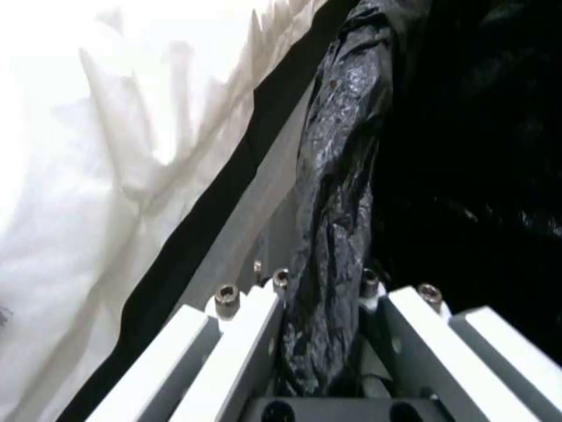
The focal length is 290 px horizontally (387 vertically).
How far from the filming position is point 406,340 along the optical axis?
7.9 cm

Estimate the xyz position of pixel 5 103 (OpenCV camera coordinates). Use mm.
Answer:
(-182, -53, 187)

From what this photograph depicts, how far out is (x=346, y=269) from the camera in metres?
0.09

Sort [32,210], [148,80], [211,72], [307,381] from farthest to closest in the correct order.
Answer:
[211,72] > [148,80] > [32,210] > [307,381]

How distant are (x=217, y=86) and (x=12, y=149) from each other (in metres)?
0.21

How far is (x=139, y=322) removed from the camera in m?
0.36

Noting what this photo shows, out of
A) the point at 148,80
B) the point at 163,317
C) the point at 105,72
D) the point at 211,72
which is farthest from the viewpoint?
the point at 163,317

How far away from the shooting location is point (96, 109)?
23.7 centimetres

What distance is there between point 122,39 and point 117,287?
0.578ft

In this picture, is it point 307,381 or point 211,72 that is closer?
point 307,381

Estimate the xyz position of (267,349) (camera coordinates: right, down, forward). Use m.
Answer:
(-0.004, 0.031, 0.084)

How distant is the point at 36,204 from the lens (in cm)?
20.1

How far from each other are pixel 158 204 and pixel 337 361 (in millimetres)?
285

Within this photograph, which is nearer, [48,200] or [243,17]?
[48,200]

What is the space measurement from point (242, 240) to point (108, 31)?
30.5 cm

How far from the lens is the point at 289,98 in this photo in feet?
2.20

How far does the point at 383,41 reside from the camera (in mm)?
120

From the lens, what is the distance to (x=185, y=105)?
0.32m

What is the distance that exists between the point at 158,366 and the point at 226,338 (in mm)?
17

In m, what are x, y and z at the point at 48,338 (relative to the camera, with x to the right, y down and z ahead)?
(-0.184, 0.076, 0.224)

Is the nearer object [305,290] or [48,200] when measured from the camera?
[305,290]

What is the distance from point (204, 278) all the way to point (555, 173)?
0.40 metres

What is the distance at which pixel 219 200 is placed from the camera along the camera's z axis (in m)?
0.48
